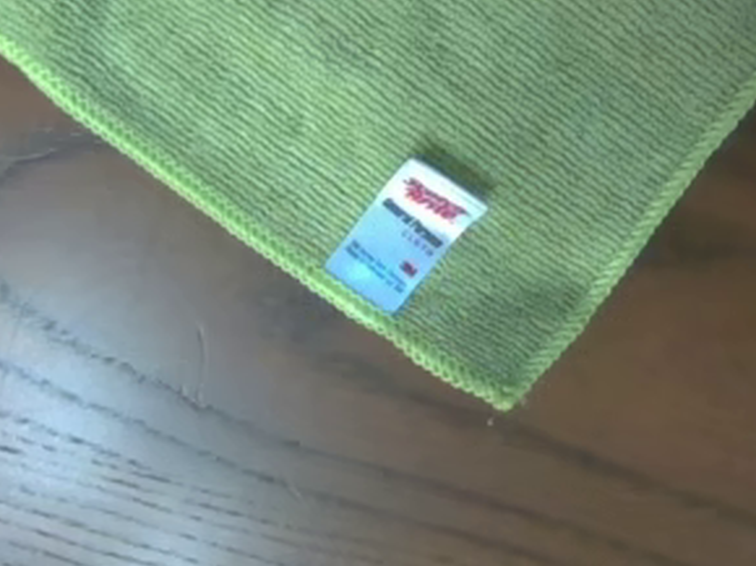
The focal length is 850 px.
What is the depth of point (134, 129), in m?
0.206
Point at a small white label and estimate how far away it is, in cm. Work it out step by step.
Position in the image: (402, 236)
Edge pixels: (352, 294), (449, 181)
Size in pixels = √((449 − 352)² + (294 − 181)²) = 149 px
Physical size ≈ 3.5 cm
Distance = focal length × physical size / size in pixels = 850 × 3.5 / 149 = 20.0 cm
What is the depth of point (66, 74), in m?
0.205
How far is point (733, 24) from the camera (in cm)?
18.9
